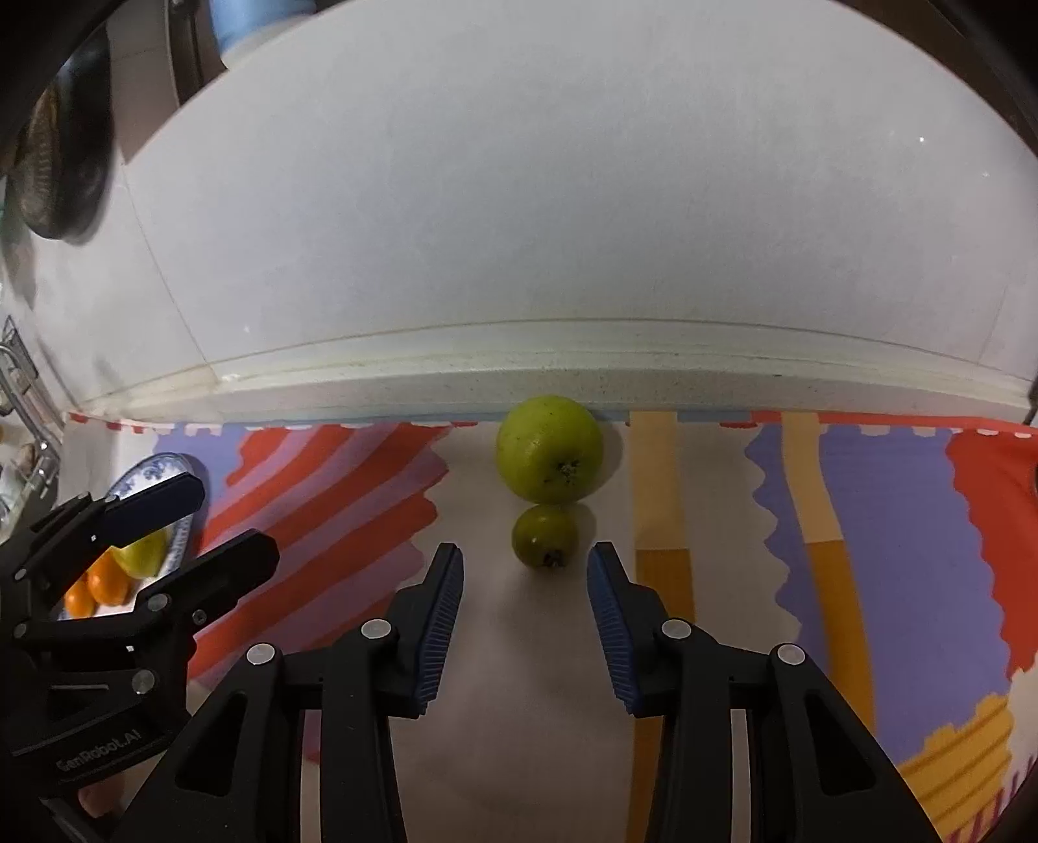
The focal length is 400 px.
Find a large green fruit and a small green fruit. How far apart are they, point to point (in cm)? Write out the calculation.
Large green fruit: at (549, 448), depth ≈ 16.6 cm
Small green fruit: at (545, 536), depth ≈ 15.5 cm
Difference in the image plane ≈ 3.5 cm
Depth difference = 16.6 − 15.5 = 1.1 cm
Distance = √(difference in the image plane² + depth difference²) = √(3.5² + 1.1²) = 3.7 cm
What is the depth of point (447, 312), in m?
0.198
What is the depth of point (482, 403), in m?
0.218
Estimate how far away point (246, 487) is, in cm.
22.7
